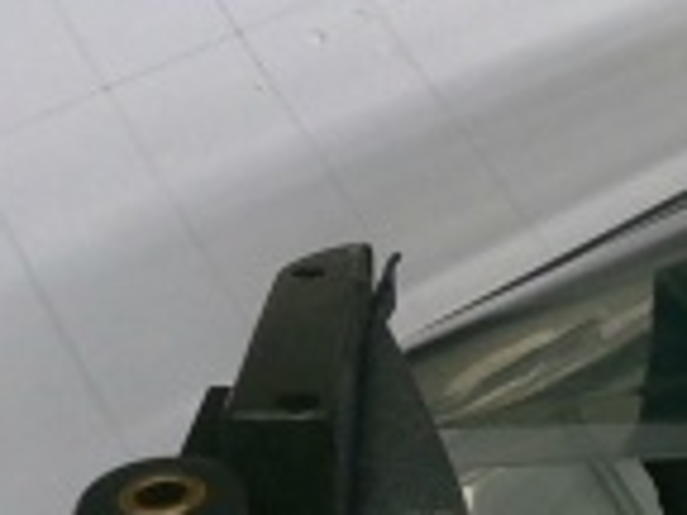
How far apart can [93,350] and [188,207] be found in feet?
0.110

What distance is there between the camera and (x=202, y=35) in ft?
0.722

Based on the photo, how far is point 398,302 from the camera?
0.660 ft

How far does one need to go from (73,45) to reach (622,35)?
120mm

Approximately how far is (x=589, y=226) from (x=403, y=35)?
5.8cm

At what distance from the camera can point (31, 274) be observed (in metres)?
0.196

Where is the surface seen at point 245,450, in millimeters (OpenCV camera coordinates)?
(-7, 14, 77)

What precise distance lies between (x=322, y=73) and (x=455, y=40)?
31 mm

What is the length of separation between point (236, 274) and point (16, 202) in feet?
0.144

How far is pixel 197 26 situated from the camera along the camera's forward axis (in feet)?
0.725

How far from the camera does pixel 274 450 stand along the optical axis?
0.076 meters

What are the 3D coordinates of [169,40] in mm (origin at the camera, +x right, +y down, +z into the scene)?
(-36, -45, 219)

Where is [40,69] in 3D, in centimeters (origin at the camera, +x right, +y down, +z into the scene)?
(-6.0, -3.8, 21.3)

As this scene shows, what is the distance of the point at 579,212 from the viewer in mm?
213

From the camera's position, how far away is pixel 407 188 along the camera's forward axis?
0.212 m

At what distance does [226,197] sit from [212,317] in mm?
25

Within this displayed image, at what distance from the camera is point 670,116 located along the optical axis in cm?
22.5

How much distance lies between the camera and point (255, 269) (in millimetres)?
201
